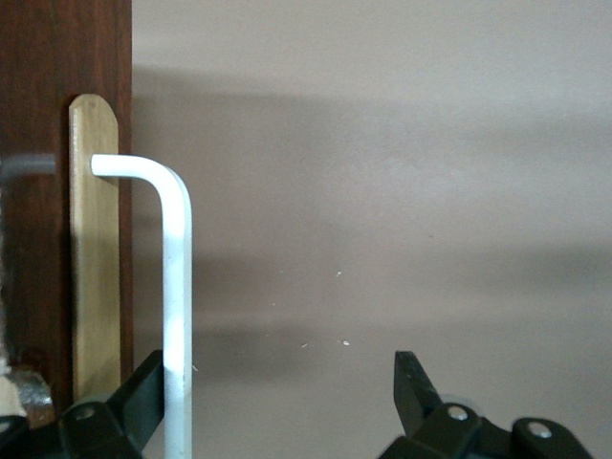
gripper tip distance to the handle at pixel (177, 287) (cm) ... 6.7
